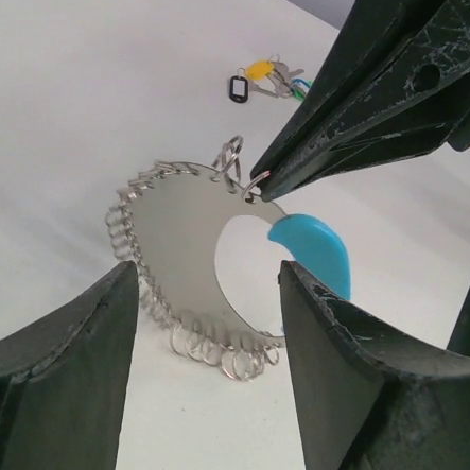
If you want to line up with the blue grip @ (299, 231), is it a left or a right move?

right

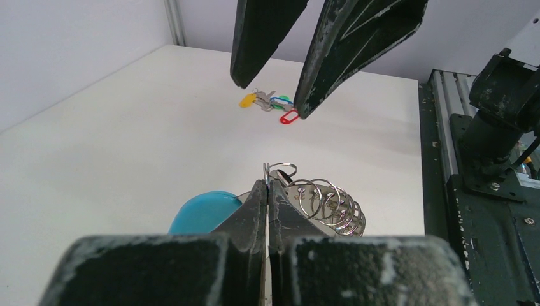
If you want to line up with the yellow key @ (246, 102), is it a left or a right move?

left

